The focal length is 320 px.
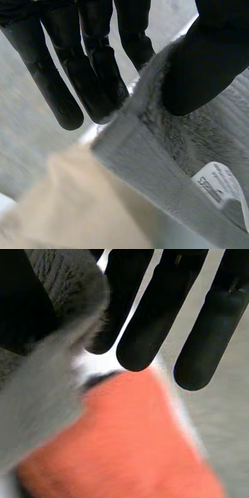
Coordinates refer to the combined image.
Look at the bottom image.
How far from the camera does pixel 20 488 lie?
292mm

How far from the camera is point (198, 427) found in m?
0.659

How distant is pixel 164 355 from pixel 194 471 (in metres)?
0.324

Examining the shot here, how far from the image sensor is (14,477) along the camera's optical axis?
0.291 meters

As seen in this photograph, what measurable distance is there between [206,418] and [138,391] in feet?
1.133

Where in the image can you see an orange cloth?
(138, 467)

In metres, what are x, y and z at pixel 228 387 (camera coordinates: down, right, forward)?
(0.027, 0.189, 0.614)

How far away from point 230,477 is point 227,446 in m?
0.068

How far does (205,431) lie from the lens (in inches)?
25.78

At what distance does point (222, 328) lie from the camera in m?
0.126

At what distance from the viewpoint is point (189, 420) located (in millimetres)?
662

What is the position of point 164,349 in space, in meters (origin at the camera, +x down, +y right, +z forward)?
(-0.047, 0.076, 0.643)

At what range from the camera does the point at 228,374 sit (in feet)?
1.990

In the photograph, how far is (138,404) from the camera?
327mm
